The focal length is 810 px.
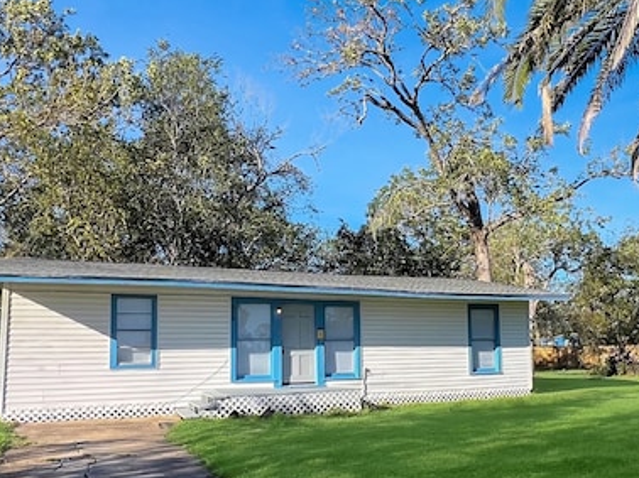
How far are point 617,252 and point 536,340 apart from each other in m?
8.39

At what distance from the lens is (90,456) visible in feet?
35.2

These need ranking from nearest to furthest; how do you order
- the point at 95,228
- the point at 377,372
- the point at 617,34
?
1. the point at 617,34
2. the point at 377,372
3. the point at 95,228

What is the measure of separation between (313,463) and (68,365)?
7377 millimetres

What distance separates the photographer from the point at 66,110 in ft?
88.4

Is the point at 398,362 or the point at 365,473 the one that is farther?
the point at 398,362

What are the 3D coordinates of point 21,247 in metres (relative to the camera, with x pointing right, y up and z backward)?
(-9.20, -0.25, -26.23)

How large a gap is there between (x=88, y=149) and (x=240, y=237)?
19.3 feet

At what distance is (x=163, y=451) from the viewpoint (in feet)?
36.2

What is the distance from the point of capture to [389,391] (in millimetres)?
17972

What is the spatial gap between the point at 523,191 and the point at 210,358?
15.2m

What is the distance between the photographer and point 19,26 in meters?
31.4

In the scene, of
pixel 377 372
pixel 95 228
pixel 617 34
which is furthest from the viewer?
pixel 95 228

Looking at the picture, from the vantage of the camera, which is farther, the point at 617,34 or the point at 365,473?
the point at 617,34

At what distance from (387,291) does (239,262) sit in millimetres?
12717

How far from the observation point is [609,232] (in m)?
35.5

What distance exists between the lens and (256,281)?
16.6m

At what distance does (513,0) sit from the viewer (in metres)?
11.9

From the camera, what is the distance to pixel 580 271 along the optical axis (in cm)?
3676

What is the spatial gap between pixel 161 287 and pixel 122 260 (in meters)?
11.6

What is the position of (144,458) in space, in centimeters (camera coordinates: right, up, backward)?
(-216, -273, -1041)

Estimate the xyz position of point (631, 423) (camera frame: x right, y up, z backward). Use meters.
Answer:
(4.81, -2.85, -12.23)
